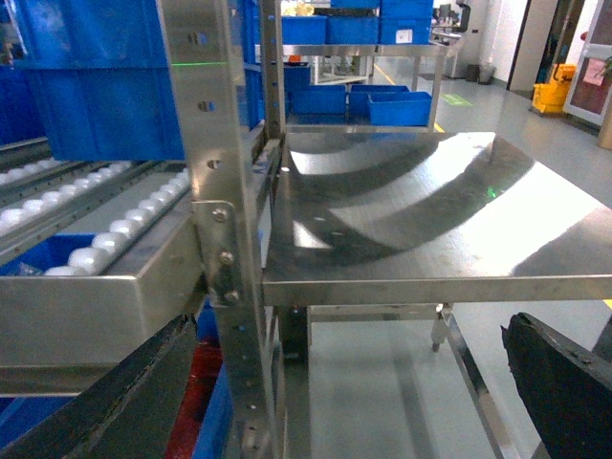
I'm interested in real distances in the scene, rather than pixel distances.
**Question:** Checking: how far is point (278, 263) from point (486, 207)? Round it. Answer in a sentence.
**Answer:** The distance is about 0.36 m.

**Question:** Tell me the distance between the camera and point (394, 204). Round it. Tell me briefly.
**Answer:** Estimated at 0.64 m.

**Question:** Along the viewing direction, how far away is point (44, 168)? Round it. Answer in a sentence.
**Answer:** It's roughly 0.68 m from the lens.

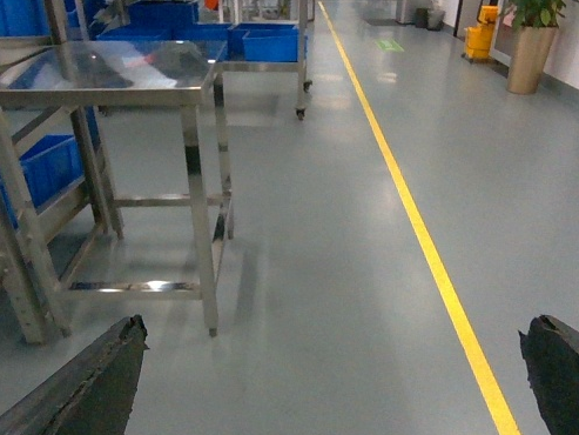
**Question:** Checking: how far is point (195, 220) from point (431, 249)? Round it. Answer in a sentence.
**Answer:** The distance is about 1.07 m.

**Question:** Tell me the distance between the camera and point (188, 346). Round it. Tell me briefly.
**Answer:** Estimated at 1.44 m.

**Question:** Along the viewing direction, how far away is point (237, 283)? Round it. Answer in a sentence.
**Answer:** It's roughly 1.71 m from the lens.

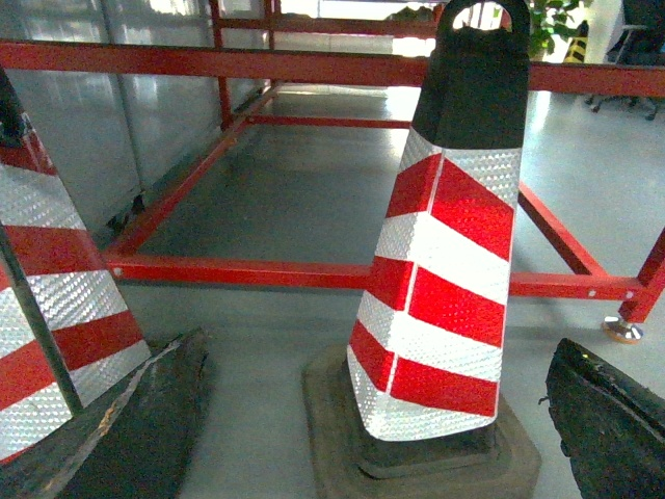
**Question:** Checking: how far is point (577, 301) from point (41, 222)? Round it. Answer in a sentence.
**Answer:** The distance is about 1.13 m.

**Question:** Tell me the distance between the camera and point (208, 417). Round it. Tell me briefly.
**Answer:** Estimated at 0.73 m.

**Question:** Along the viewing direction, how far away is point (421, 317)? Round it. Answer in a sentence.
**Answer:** It's roughly 0.52 m from the lens.

